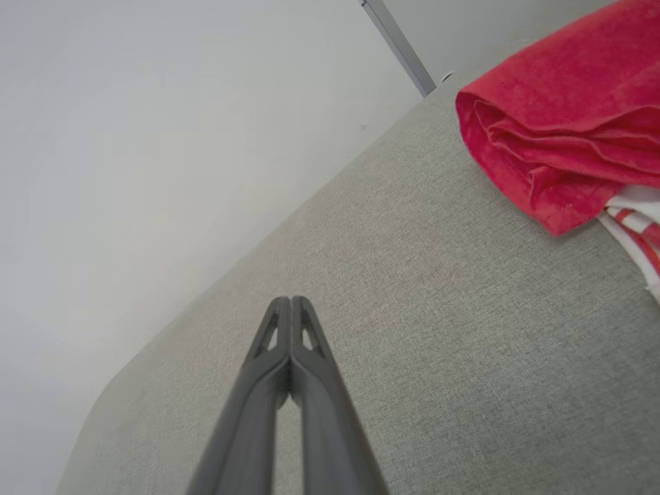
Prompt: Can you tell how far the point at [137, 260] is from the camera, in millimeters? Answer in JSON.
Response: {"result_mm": 612}

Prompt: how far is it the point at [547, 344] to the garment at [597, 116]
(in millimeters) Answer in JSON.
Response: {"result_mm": 106}

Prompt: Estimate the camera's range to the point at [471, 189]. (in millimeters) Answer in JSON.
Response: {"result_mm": 246}

